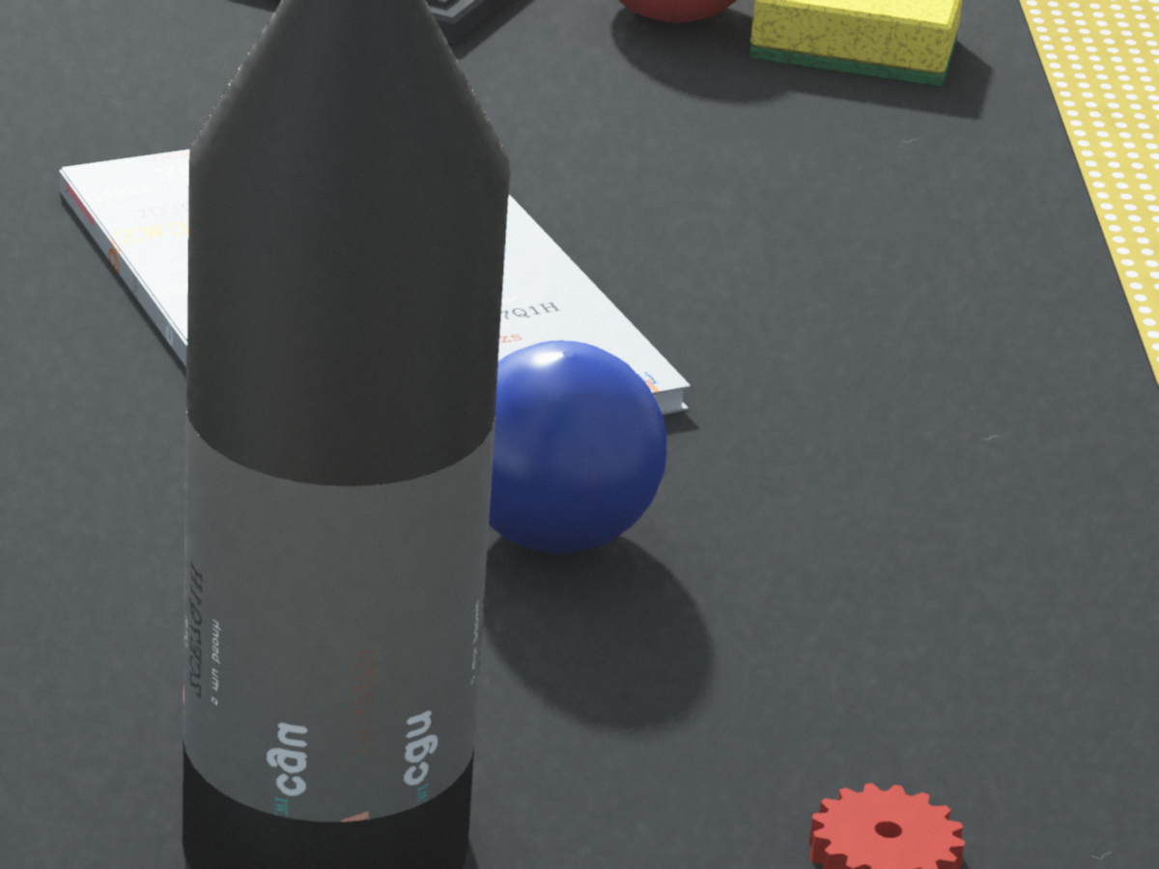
What's the distance between the sponge seen at (860, 37) and the gear seen at (885, 831)?
A. 0.35 m
B. 0.21 m
C. 0.13 m
D. 0.58 m
D. 0.58 m
Judge whether the ball seen at (573, 447) lies more than 0.5 m away from the camera.
A. No
B. Yes
B. Yes
How far is the spot at pixel (861, 815) from me, looking through this camera?
A. 3.57 m
B. 1.95 m
C. 1.07 m
C. 1.07 m
Tell me: the gear seen at (885, 831) or the sponge seen at (860, 37), which is nearer the camera?
A. the sponge
B. the gear
B. the gear
Along the viewing direction, how far away is the spot at pixel (757, 50)?
A. 2.62 m
B. 1.57 m
B. 1.57 m
How much is the distance from the spot at pixel (178, 342) to the ball seen at (573, 447)?
A. 0.21 m
B. 0.12 m
A. 0.21 m
